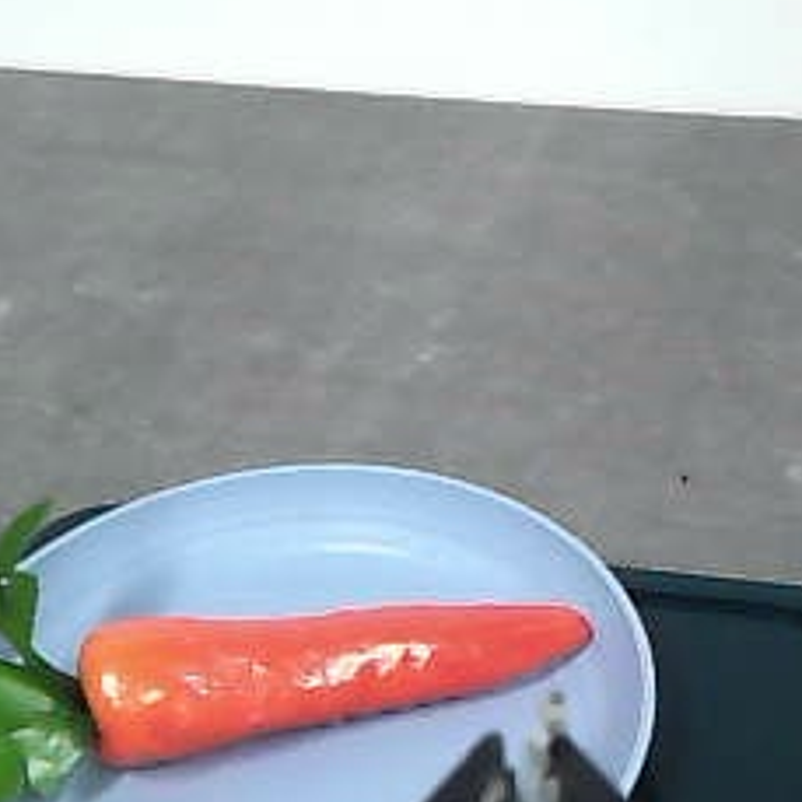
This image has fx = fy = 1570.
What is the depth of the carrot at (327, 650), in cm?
42.8
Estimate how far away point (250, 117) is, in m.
0.797
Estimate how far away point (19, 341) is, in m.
0.632
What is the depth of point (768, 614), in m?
0.481
